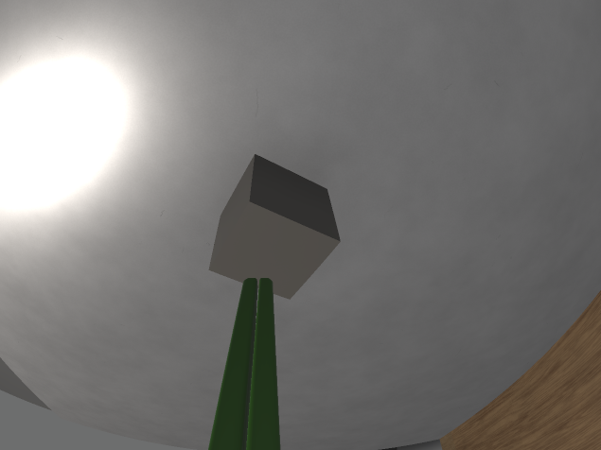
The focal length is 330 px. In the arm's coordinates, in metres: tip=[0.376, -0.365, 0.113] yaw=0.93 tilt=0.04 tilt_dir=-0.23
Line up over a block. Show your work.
Block: at (274, 229)
Going straight down, the gripper lands at: (261, 232)
Offset right in the picture ≈ 0.007 m
Offset up in the picture ≈ 0.001 m
Picture right, in the arm's axes = (cos(yaw), sin(yaw)) = (cos(0.93), sin(0.93)) = (0.598, 0.802)
Picture up, in the arm's axes = (-sin(yaw), cos(yaw)) = (-0.802, 0.598)
Move = offset right × picture right + offset up × picture up = 0.007 × (0.598, 0.802) + 0.001 × (-0.802, 0.598) = (0.003, 0.006) m
Target = tip + move = (0.376, -0.365) + (0.003, 0.006) = (0.379, -0.359) m
Length of the move = √(0.003² + 0.006²) = 0.007 m
Lined up before moving (within 0.02 m)? 0.007 < 0.02, so yes
